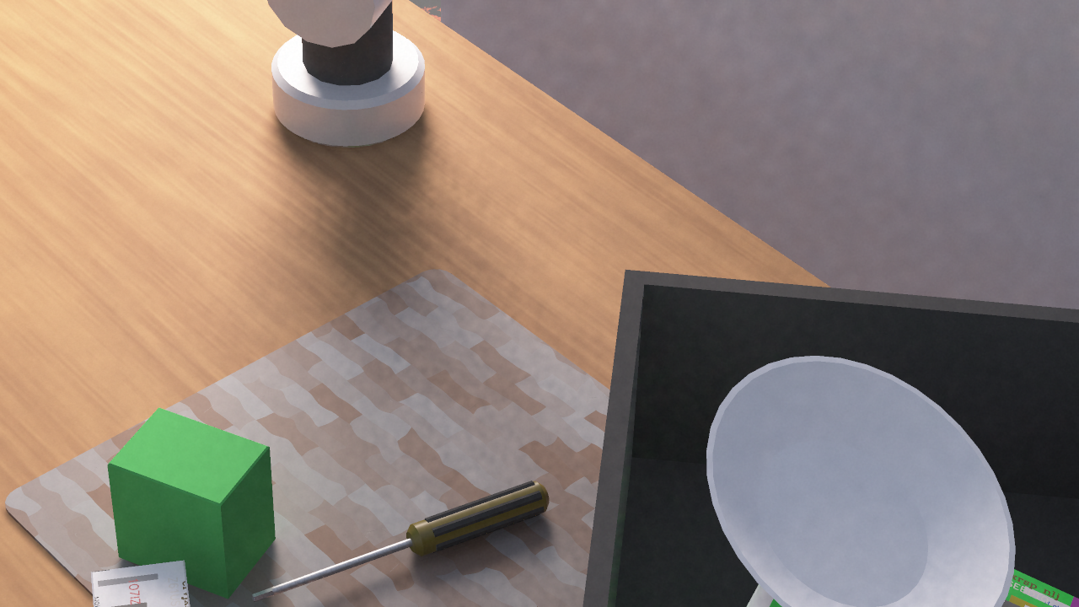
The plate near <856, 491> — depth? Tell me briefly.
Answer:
Estimated at 1066 mm.
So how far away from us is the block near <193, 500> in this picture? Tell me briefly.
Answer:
1114 mm, roughly.
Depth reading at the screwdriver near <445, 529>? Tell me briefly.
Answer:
I'd say 1168 mm.
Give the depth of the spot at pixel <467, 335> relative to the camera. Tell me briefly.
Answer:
That's 1307 mm.
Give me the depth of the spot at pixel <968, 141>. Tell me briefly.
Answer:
About 1471 mm.
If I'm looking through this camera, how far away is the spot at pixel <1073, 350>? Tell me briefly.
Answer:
The spot at pixel <1073, 350> sits about 1153 mm away.
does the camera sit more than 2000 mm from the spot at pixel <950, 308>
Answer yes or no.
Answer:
No.
